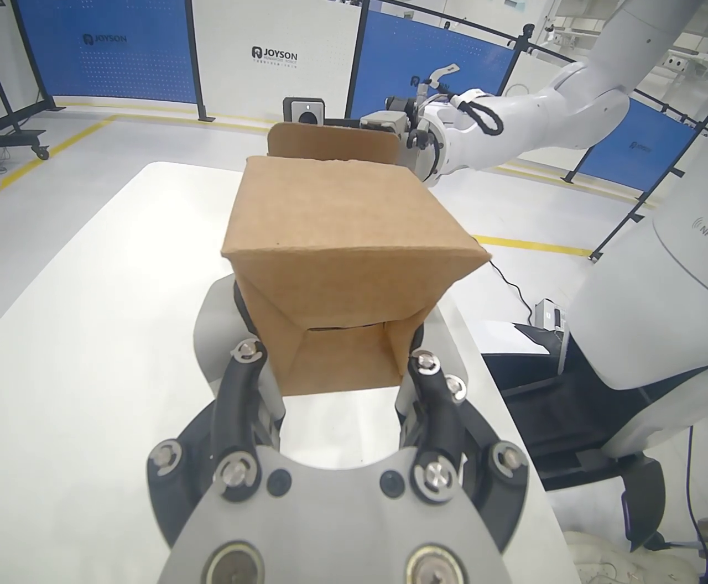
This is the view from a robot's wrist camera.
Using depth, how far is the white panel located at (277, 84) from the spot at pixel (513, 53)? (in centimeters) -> They're about 220.8 centimeters apart.
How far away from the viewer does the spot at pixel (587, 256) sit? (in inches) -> That's 75.2 inches.
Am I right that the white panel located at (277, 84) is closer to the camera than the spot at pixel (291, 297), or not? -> No.
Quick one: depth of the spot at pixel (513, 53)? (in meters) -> Approximately 2.235 meters.
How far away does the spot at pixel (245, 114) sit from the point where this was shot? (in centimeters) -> Roughly 257.6 centimeters.
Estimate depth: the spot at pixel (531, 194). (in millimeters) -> Depth: 2556 millimeters.
